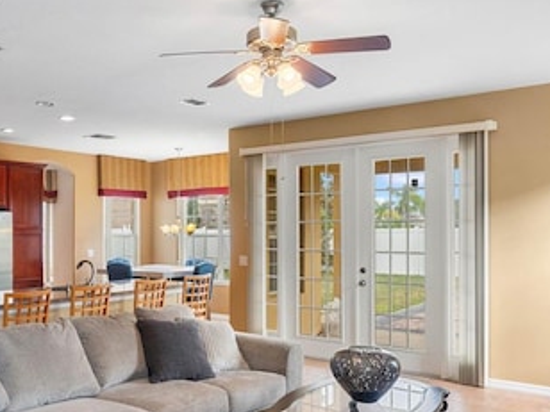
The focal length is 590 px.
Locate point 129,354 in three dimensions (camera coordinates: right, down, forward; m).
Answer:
(-0.91, 0.92, 3.51)

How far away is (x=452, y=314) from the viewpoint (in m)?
5.70

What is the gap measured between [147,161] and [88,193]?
4.77ft

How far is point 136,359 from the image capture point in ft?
11.7

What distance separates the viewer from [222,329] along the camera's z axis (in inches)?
157

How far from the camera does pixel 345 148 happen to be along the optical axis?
6.36 metres

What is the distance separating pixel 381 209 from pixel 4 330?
13.4ft

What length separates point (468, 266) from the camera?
18.5ft

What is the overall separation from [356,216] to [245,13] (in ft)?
10.8

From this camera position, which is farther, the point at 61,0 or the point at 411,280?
the point at 411,280

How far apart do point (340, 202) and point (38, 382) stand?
13.4 ft

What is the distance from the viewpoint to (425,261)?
586cm

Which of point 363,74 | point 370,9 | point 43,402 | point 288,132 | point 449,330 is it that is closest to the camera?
point 43,402

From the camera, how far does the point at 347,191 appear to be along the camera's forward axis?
6324 mm

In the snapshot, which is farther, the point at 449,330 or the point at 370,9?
the point at 449,330

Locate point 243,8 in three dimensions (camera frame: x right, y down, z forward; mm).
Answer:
(-186, -1091, 3285)

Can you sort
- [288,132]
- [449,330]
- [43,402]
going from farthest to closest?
[288,132]
[449,330]
[43,402]

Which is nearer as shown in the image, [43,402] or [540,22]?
[43,402]

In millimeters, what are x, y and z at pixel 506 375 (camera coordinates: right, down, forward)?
(2006, 1507, 5472)

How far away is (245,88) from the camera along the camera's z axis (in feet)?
10.4

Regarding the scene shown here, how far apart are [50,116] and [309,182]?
9.62ft

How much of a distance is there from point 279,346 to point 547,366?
2635 mm

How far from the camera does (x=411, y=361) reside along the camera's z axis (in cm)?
594
